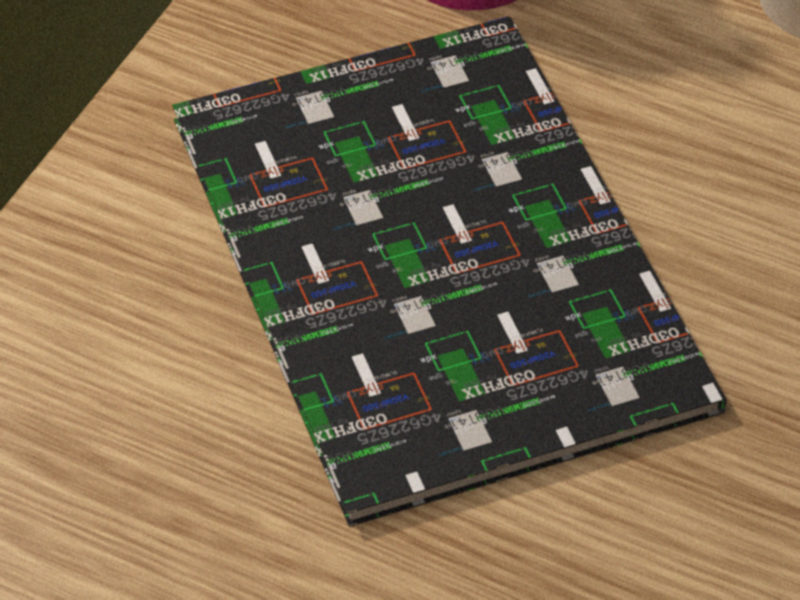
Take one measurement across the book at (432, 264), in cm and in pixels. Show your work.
Physical size: about 14.9 cm
Edge pixels: (267, 336), (607, 190)
Size in pixels = sqrt((607 - 267)^2 + (336 - 190)^2) = 370 px
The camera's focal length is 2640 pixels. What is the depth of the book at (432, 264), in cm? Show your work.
Distance = focal length * physical size / size in pixels = 2640 * 14.9 / 370 = 106.3 cm
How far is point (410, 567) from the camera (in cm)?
92.9
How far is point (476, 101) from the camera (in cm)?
106.3
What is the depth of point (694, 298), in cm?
100.8
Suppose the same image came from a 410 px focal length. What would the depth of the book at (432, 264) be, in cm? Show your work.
Distance = focal length * physical size / size in pixels = 410 * 14.9 / 370 = 16.5 cm
